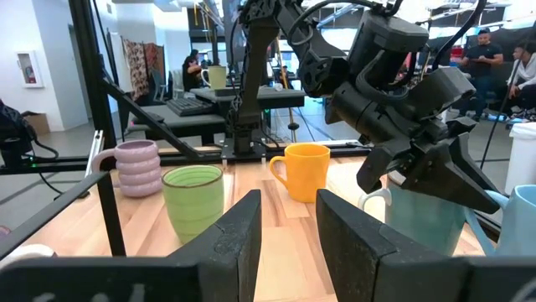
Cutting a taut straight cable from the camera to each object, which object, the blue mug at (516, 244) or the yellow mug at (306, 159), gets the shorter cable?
The blue mug.
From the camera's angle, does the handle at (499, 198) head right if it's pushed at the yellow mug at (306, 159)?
No.
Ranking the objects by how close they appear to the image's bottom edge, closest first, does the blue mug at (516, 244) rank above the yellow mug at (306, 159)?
Yes.
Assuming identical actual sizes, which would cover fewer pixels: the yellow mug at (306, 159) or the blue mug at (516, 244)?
The yellow mug.
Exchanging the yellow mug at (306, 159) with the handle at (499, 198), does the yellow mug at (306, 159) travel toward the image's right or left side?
Right.
